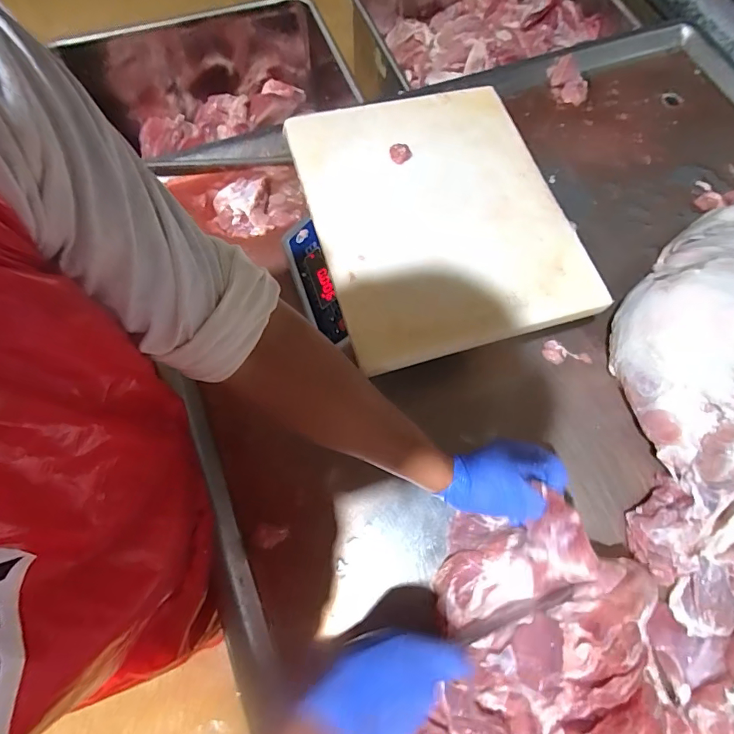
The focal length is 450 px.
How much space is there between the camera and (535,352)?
616 millimetres

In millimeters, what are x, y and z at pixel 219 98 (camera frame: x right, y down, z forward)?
(-396, -730, 1227)

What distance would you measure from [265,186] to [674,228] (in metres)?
0.671

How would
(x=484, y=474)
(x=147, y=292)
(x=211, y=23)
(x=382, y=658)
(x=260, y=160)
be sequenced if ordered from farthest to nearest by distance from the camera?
(x=211, y=23) > (x=260, y=160) > (x=484, y=474) > (x=382, y=658) > (x=147, y=292)

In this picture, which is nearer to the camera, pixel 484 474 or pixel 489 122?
pixel 484 474

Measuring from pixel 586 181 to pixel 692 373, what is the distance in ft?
1.349

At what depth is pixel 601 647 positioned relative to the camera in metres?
0.402

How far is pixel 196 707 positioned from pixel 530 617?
1.112 meters

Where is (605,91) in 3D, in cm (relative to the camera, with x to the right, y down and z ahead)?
(46.3, -53.2, 84.0)

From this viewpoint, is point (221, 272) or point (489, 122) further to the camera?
point (489, 122)

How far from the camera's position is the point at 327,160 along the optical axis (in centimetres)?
55.9

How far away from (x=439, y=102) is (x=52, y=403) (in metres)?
0.612

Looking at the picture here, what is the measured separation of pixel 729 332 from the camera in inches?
18.45

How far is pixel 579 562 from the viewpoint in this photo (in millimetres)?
448

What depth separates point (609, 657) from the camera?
0.397m

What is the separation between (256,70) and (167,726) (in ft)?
5.728

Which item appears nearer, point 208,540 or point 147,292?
point 147,292

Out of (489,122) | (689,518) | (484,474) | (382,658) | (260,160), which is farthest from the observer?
(260,160)

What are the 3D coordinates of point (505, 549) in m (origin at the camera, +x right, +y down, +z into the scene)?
(0.156, 0.203, 0.493)

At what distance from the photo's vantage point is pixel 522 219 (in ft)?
1.792

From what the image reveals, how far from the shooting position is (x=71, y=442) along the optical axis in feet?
0.750

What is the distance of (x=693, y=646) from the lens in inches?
19.10

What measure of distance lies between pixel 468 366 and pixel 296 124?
1.318 feet
